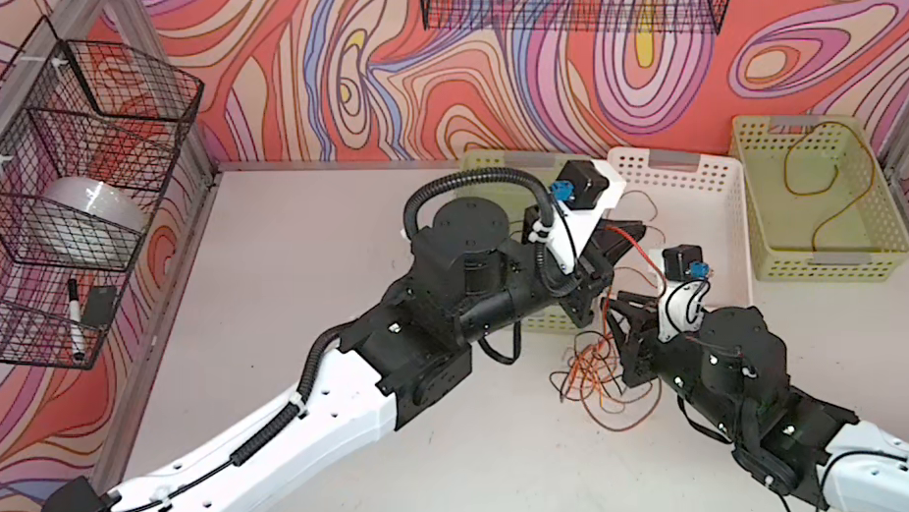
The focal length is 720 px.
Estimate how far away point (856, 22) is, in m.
1.09
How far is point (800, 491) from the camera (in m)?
0.61
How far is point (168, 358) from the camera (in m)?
1.00
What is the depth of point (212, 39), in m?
1.08
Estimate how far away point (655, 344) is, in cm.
71.0
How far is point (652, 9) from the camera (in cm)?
106.6
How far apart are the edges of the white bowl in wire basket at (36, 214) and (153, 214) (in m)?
0.10
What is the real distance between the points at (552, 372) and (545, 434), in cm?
8.8
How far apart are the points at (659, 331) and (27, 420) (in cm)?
71.6
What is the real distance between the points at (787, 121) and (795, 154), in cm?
6.1
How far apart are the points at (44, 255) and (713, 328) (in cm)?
68.3
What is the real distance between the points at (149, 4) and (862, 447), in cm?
105.3
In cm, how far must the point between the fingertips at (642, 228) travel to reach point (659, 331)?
10.8
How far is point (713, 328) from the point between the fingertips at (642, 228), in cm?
11.3
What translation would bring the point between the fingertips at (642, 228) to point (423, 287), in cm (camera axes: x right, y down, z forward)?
-18.8, 4.6, -12.0
